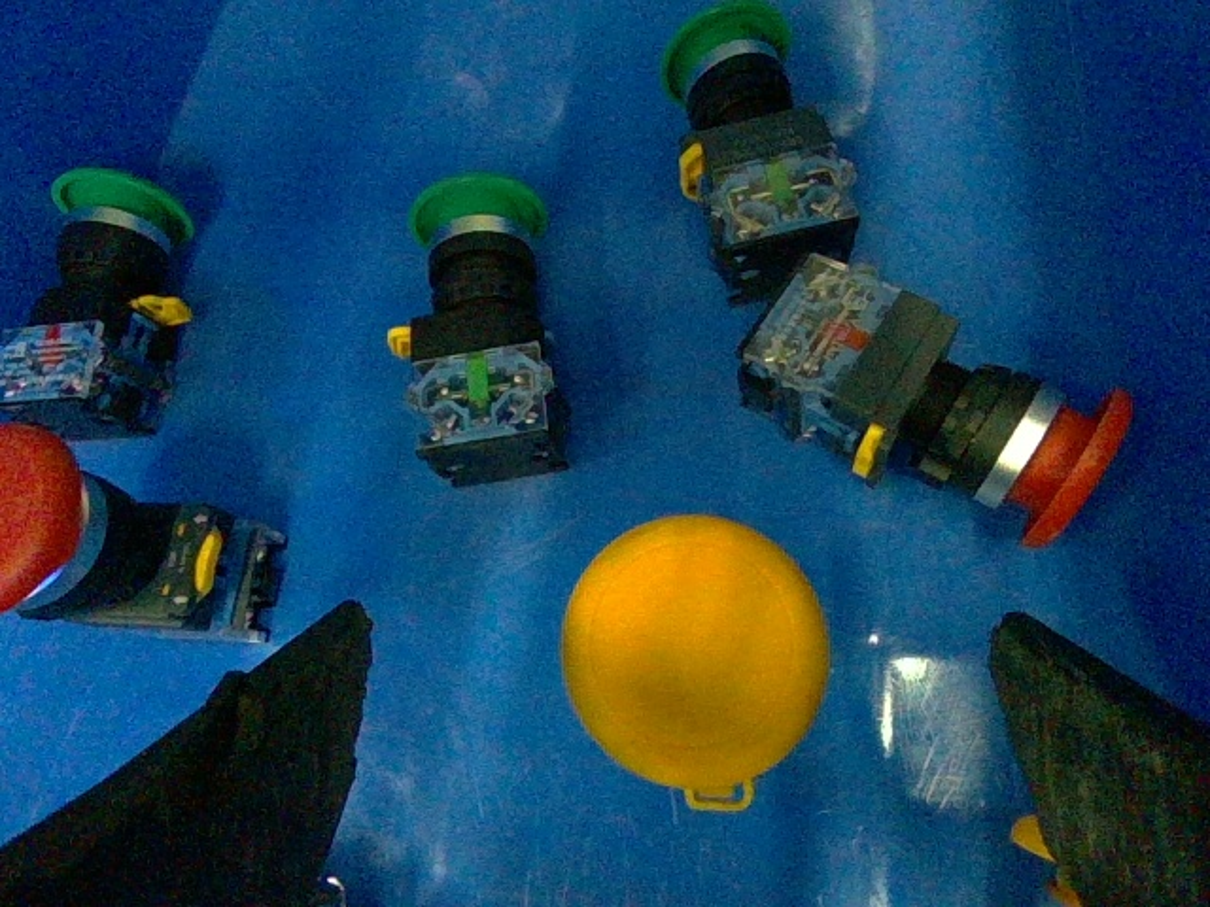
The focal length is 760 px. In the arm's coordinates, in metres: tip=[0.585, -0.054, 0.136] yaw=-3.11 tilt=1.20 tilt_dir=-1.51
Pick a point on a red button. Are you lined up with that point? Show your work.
Red button: pixel (982, 426)
Spot straight below the gripper: (670, 622)
Error right in the picture ≈ 0.066 m
Error up in the picture ≈ 0.056 m
Picture right, in the arm's axes = (cos(yaw), sin(yaw)) = (cos(-3.11), sin(-3.11)) = (-1.000, -0.032)
Picture up, in the arm's axes = (-sin(yaw), cos(yaw)) = (0.032, -1.000)
Move = error right · picture right + error up · picture up = 0.066 · (-1.000, -0.032) + 0.056 · (0.032, -1.000) = (-0.064, -0.058) m
New position = tip + move = (0.585, -0.054) + (-0.064, -0.058) = (0.521, -0.112) m
Distance to move = √((-0.064)² + (-0.058)²) = 0.086 m
Lined up (within 0.02 m)? 0.086 ≥ 0.02, so no
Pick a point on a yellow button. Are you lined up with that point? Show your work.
Yellow button: pixel (694, 649)
Spot straight below the gripper: (670, 622)
Error right in the picture ≈ 0.003 m
Error up in the picture ≈ -0.003 m
Picture right, in the arm's axes = (cos(yaw), sin(yaw)) = (cos(-3.11), sin(-3.11)) = (-1.000, -0.032)
Picture up, in the arm's axes = (-sin(yaw), cos(yaw)) = (0.032, -1.000)
Move = error right · picture right + error up · picture up = 0.003 · (-1.000, -0.032) + (-0.003) · (0.032, -1.000) = (-0.003, 0.003) m
New position = tip + move = (0.585, -0.054) + (-0.003, 0.003) = (0.582, -0.051) m
Distance to move = √((-0.003)² + 0.003²) = 0.004 m
Lined up (within 0.02 m)? 0.004 < 0.02, so yes
